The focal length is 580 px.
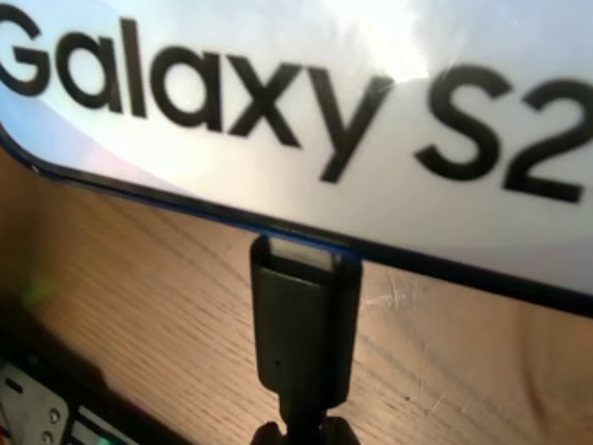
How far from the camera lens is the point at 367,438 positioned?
314 mm

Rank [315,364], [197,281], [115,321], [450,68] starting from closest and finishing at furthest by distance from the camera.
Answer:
1. [450,68]
2. [315,364]
3. [197,281]
4. [115,321]

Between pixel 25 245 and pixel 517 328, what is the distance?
30.7 centimetres

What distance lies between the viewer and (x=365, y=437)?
31.5cm

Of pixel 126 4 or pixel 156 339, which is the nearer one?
pixel 126 4

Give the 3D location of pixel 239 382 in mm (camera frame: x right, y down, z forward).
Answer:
(-34, 96, 339)

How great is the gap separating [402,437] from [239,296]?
0.119m

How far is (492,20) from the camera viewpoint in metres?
0.039

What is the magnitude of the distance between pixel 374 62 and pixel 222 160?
0.053 feet

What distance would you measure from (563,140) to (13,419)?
0.416 m

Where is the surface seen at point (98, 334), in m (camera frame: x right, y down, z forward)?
(-0.130, 0.073, 0.370)

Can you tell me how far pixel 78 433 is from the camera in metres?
0.365

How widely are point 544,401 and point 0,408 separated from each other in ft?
1.108

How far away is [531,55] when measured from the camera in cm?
3.9

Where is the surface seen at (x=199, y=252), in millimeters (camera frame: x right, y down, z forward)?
(-57, 18, 333)

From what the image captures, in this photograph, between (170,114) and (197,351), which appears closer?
(170,114)

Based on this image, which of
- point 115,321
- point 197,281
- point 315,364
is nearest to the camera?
point 315,364

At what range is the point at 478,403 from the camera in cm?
29.0

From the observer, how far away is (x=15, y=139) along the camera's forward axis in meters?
0.061

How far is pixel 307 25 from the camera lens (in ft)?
0.144

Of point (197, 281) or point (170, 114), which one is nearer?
point (170, 114)

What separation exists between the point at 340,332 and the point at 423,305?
217mm

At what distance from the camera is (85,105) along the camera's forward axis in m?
0.055
